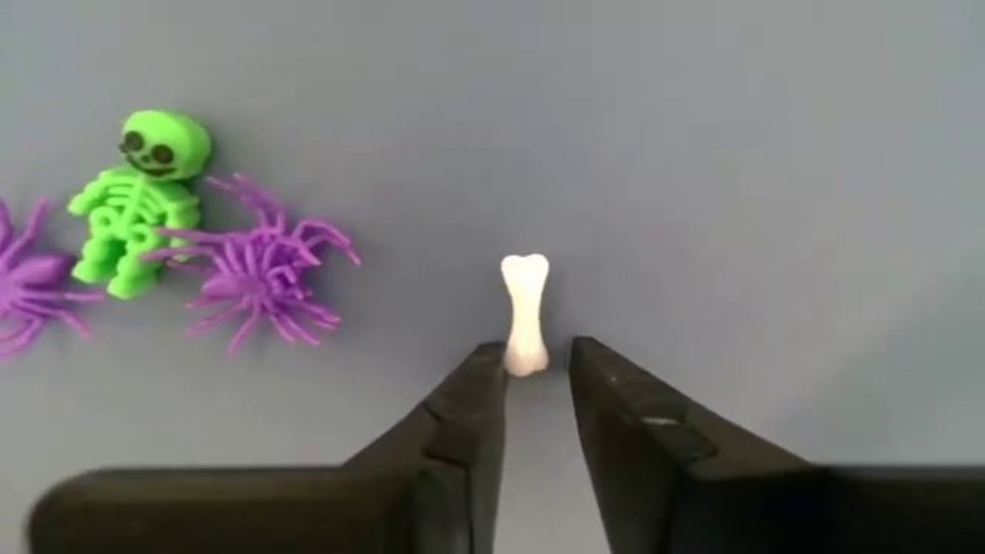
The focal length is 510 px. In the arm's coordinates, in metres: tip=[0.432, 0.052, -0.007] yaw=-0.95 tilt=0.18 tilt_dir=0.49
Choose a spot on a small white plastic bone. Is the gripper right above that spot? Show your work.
Small white plastic bone: pixel (525, 313)
Spot straight below the gripper: (542, 362)
Gap right in the image ≈ -0.004 m
Gap up in the image ≈ 0.013 m
Image right, in the arm's axes = (cos(yaw), sin(yaw)) = (cos(-0.95), sin(-0.95)) = (0.582, -0.813)
Image up, in the arm's axes = (-sin(yaw), cos(yaw)) = (0.813, 0.582)
Move = gap right × image right + gap up × image up = -0.004 × (0.582, -0.813) + 0.013 × (0.813, 0.582) = (0.008, 0.011) m
Goal = tip + move = (0.432, 0.052) + (0.008, 0.011) = (0.440, 0.063) m
Distance to move = √(0.008² + 0.011²) = 0.014 m
Lined up (within 0.02 m)? 0.014 < 0.02, so yes
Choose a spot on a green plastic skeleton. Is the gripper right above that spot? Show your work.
Green plastic skeleton: pixel (136, 200)
Spot straight below the gripper: (542, 362)
Gap right in the image ≈ -0.072 m
Gap up in the image ≈ 0.035 m
Image right, in the arm's axes = (cos(yaw), sin(yaw)) = (cos(-0.95), sin(-0.95)) = (0.582, -0.813)
Image up, in the arm's axes = (-sin(yaw), cos(yaw)) = (0.813, 0.582)
Move = gap right × image right + gap up × image up = -0.072 × (0.582, -0.813) + 0.035 × (0.813, 0.582) = (-0.013, 0.079) m
Goal = tip + move = (0.432, 0.052) + (-0.013, 0.079) = (0.419, 0.131) m
Distance to move = √((-0.013)² + 0.079²) = 0.080 m
Lined up (within 0.02 m)? 0.080 ≥ 0.02, so no
